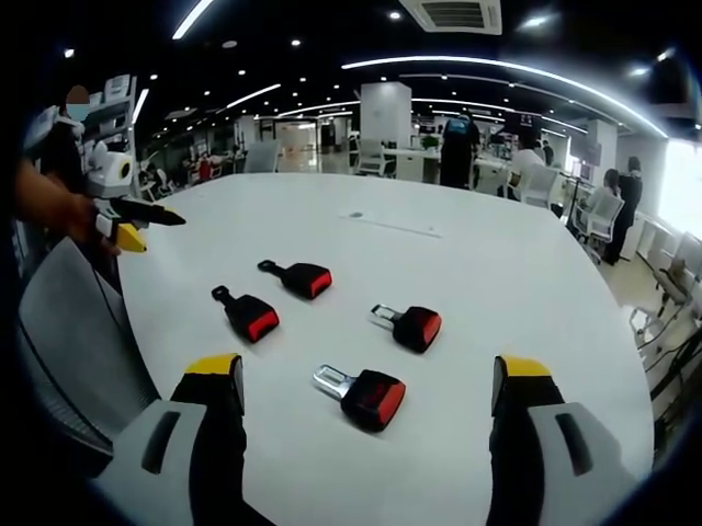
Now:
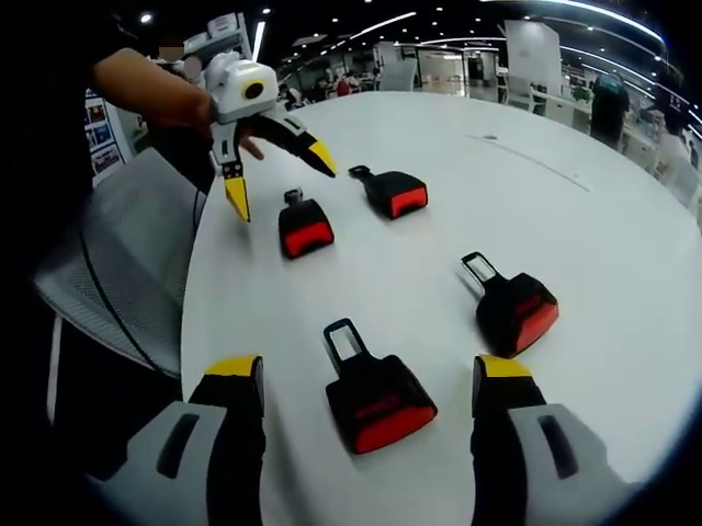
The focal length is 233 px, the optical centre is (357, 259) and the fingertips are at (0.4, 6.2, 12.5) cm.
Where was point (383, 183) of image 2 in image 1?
[296, 274]
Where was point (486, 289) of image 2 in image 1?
[393, 322]
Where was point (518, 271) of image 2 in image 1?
[408, 306]
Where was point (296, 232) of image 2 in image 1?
[254, 321]
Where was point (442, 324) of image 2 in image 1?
[376, 350]
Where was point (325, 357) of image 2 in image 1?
[319, 394]
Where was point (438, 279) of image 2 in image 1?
[359, 328]
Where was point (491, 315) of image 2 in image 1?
[403, 333]
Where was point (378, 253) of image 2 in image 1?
[314, 323]
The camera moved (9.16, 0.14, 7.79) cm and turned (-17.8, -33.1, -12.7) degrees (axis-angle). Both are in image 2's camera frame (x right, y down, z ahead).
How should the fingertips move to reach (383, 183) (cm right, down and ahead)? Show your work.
Same point in image 1: (296, 274)
Lens distortion: small
Without the rotation = (296, 274) rotated by (17.8, 33.1, 12.7) degrees = (442, 200)
Parallax in x = 442 − 383 = 59 px
Pixels from centre = 442 − 357 = 85 px
Depth = (focal length × move right − pixels from centre × move ahead) ÷ parallax = (233 × 9.16 − 85 × 7.79) ÷ 59 = (2134.28 − 662.15) ÷ 59 = 1472.13 ÷ 59 = 25.0 cm
Right of the camera ≈ 2.8 cm
Down from the camera ≈ -8.4 cm
Offset = (right, down, depth) − fingertips = (2.8, -8.4, 25.0) − (0.4, 6.2, 12.5) = (2.4, -14.6, 12.5) cm
Between the fingers? no
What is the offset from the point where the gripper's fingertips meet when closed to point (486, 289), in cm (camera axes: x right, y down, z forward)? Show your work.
Same point in image 1: (393, 322)
Lens distortion: too large to triangulate
Depth by eye ≈ 14.4 cm
Right of the camera ≈ 9.0 cm
Down from the camera ≈ 2.1 cm
Offset = (right, down, depth) − fingertips = (9.0, 2.1, 14.4) − (0.4, 6.2, 12.5) = (8.6, -4.1, 1.9) cm
Between the fingers? no
